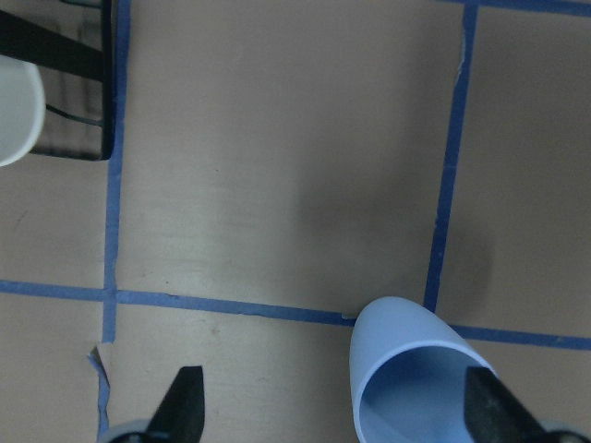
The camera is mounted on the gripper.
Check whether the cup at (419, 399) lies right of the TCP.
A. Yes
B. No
A
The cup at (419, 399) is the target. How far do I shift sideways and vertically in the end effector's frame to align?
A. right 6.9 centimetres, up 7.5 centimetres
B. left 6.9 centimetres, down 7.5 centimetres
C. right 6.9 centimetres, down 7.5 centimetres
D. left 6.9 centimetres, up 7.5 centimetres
C
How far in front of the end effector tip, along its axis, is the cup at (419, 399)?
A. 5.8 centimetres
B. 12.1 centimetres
B
